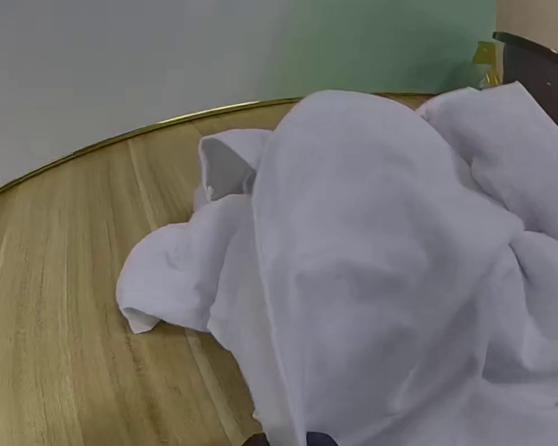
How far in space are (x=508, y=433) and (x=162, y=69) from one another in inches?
16.69

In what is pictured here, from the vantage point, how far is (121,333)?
0.146 m

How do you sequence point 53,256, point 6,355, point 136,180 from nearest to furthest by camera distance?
1. point 6,355
2. point 53,256
3. point 136,180

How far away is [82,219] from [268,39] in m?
0.296

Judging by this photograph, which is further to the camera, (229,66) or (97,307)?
(229,66)

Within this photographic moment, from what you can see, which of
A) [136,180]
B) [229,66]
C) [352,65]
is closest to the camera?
[136,180]

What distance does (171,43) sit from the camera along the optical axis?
1.055 feet

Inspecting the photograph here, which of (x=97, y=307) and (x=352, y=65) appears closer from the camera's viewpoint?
(x=97, y=307)

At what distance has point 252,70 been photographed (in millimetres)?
380

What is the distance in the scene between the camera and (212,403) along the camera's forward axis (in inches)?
4.66

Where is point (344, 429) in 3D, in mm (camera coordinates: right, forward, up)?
(25, 104, -79)

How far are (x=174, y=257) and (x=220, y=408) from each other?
0.075 m

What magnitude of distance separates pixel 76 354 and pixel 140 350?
3.8 centimetres

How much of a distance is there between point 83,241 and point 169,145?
14.8 centimetres

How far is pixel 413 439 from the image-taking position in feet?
0.332

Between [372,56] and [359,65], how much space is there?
29 millimetres

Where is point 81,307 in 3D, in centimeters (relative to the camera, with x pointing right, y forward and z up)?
(-11.5, 16.0, -4.2)

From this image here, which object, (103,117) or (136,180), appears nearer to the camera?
(136,180)

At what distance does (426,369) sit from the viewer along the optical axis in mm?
117

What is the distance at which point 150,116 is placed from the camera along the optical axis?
349 mm

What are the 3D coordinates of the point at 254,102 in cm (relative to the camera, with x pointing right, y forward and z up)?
(-3.2, 40.1, 15.6)

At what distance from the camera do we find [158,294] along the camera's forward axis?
0.146 metres

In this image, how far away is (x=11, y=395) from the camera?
113mm
